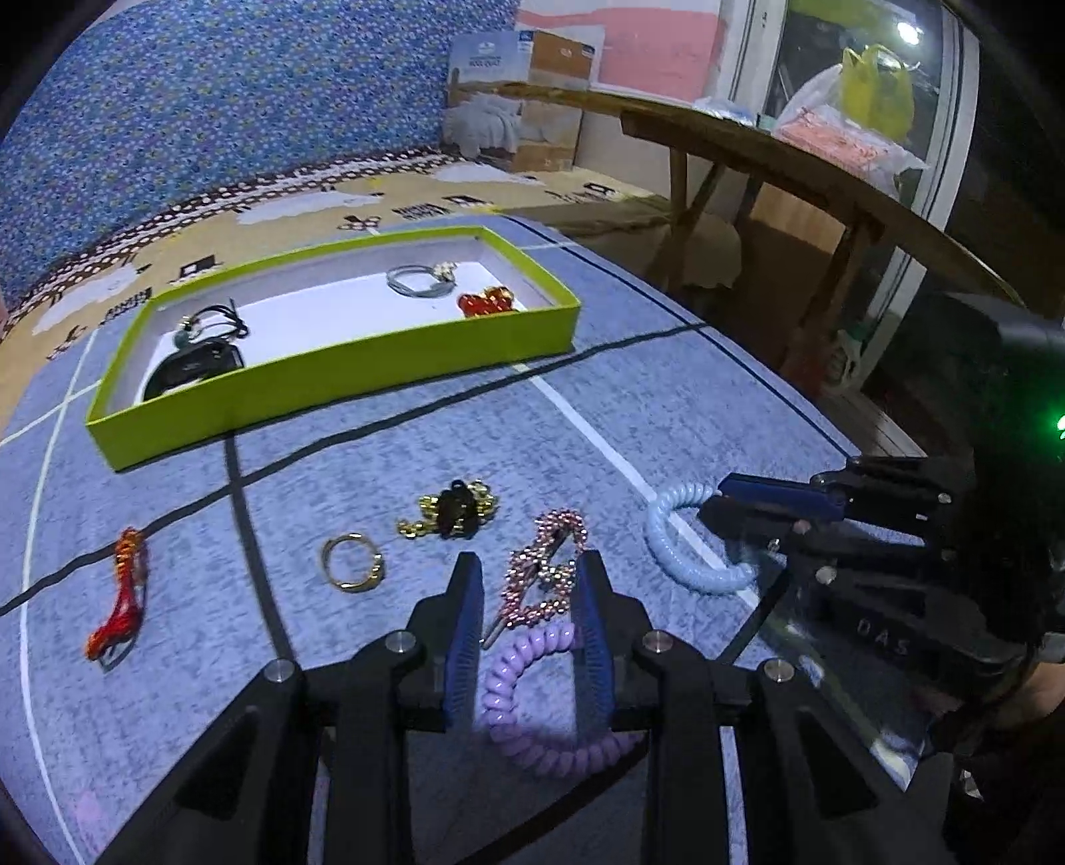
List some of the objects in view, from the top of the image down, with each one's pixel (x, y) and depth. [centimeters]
cardboard box: [789, 244]; 90.0 cm
gray hair tie: [444, 273]; 26.6 cm
red beaded hair clip: [494, 299]; 23.2 cm
green shallow box: [324, 322]; 23.0 cm
black hair clip: [208, 358]; 17.8 cm
gold beaded hair claw: [460, 510]; 14.2 cm
pink beaded hair clip: [531, 563]; 13.4 cm
purple spiral hair tie: [516, 743]; 9.6 cm

